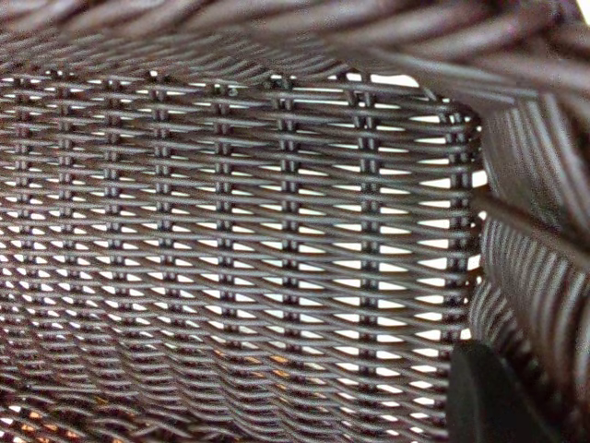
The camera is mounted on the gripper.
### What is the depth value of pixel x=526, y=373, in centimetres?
12.5

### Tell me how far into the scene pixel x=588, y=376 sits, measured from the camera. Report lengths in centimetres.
10.3

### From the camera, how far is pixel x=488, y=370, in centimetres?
10.7

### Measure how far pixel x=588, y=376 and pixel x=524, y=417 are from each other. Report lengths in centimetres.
2.0

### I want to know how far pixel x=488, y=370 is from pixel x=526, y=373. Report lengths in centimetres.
2.4

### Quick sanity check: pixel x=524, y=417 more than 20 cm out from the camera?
nope

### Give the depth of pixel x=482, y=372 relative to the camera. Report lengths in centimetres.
10.6

